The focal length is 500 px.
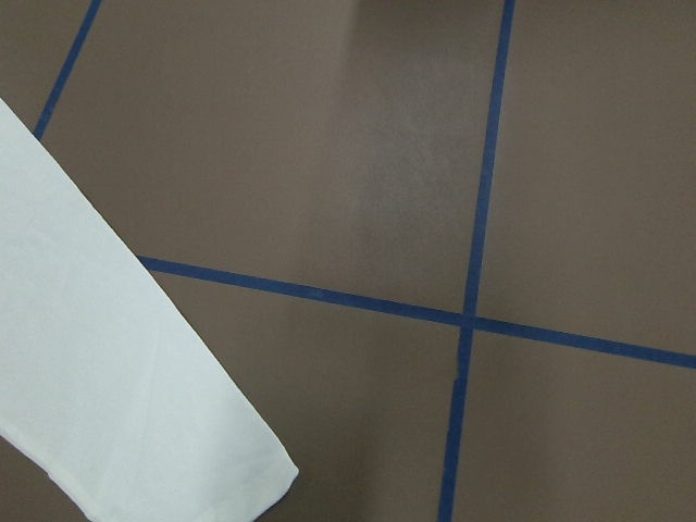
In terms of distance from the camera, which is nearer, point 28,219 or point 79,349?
point 79,349

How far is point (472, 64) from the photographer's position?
46.1 cm

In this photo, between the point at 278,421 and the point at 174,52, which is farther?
the point at 174,52

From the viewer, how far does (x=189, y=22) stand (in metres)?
0.484

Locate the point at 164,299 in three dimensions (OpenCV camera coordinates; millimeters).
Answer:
(-147, 32, 401)

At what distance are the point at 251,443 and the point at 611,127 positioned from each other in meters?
0.395

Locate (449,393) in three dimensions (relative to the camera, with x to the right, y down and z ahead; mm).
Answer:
(75, 100, 374)

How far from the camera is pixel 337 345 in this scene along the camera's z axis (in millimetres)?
387

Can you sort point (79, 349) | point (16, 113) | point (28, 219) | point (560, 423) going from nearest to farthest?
point (560, 423)
point (79, 349)
point (28, 219)
point (16, 113)

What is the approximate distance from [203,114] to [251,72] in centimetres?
6.0

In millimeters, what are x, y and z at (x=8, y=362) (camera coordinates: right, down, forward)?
(-265, 80, 389)

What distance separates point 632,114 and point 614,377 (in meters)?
0.231

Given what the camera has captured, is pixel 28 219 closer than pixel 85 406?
No

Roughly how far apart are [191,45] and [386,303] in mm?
308

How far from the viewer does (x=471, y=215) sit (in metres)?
0.416

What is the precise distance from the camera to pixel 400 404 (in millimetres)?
373

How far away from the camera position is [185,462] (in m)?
0.364

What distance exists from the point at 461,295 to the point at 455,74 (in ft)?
0.677

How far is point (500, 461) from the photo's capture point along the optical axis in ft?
1.178

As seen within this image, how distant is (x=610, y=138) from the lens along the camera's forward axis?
0.434m

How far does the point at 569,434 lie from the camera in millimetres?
363

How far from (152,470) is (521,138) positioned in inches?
15.56

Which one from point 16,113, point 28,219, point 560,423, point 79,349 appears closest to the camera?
point 560,423
